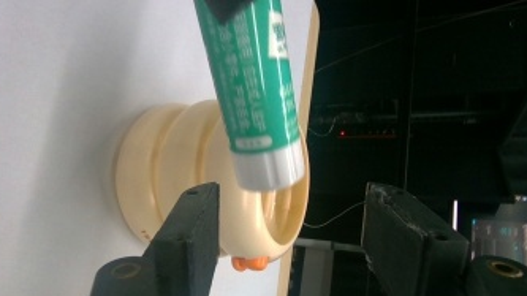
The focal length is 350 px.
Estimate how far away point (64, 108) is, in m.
0.18
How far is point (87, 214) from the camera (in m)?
0.20
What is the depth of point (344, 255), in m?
1.72
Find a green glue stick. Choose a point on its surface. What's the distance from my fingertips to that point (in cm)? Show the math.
Where the fingertips would meet: at (287, 209), depth ≈ 11.2 cm
Green glue stick: at (242, 34), depth ≈ 9.4 cm
Forward = object depth - fingertip depth = 9.4 - 11.2 = -1.8 cm
Right of the fingertips ≈ -1.4 cm
Down from the fingertips ≈ -4.9 cm
Total distance = sqrt(forward^2 + right^2 + down^2) = sqrt((-1.8)^2 + (-1.4)^2 + (-4.9)^2) = 5.4 cm
